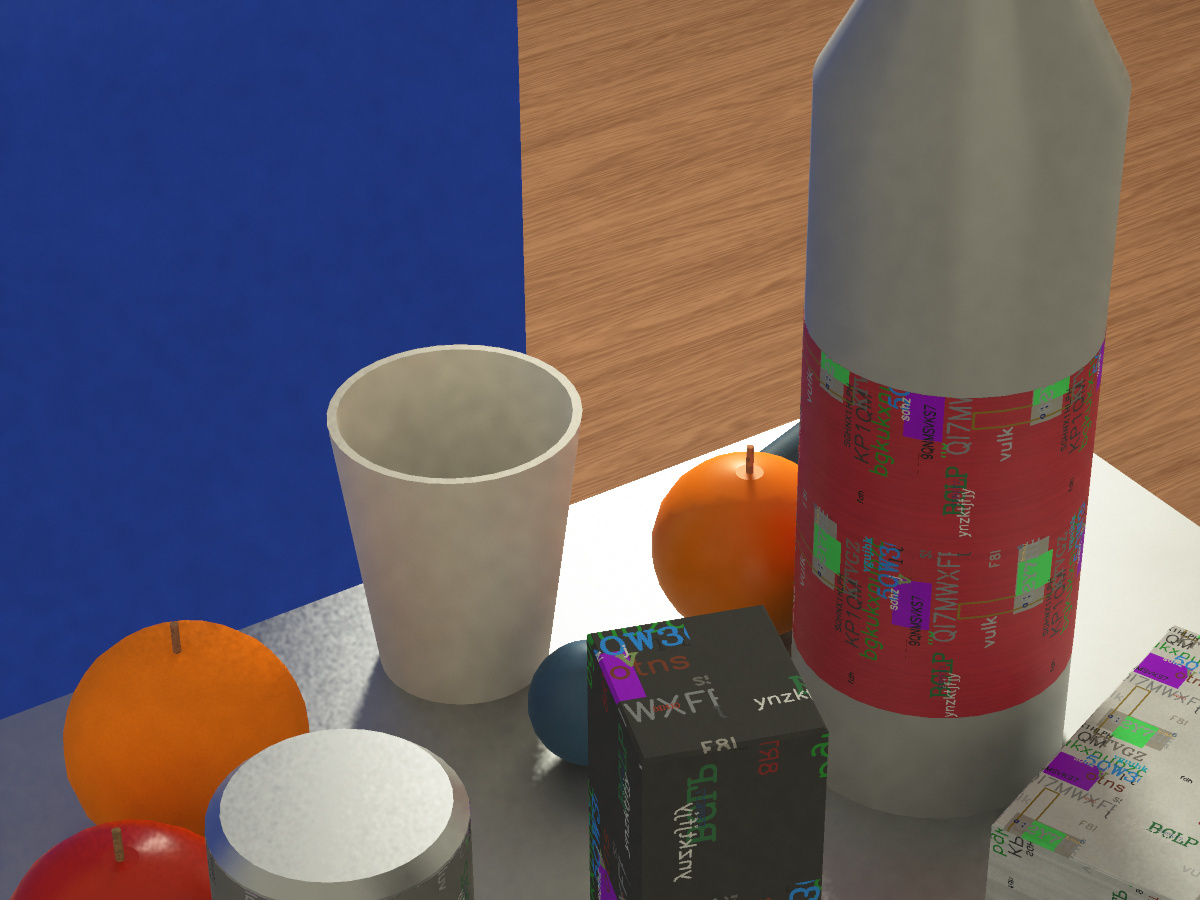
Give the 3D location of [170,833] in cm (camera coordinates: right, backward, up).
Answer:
(-11.9, -79.2, -10.6)

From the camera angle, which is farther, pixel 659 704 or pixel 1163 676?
pixel 1163 676

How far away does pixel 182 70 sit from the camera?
4.155 ft

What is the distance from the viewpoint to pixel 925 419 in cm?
80.9

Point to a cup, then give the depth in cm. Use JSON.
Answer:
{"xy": [458, 537], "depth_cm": 88.9}

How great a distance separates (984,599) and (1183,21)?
2.688 m

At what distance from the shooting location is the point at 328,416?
90.6 cm

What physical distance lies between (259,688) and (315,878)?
16.7cm

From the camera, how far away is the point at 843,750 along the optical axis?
0.889 m

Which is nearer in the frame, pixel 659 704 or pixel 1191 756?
pixel 659 704

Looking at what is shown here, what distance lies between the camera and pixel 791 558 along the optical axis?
36.62 inches

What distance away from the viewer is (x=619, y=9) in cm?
344.9

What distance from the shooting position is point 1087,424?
83.4 centimetres

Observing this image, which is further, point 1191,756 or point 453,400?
point 453,400

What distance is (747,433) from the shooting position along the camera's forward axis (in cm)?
268.0

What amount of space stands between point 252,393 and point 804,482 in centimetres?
56.3

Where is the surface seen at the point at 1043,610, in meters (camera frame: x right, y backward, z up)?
(0.133, -0.857, -0.048)

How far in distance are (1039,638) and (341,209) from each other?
576 millimetres
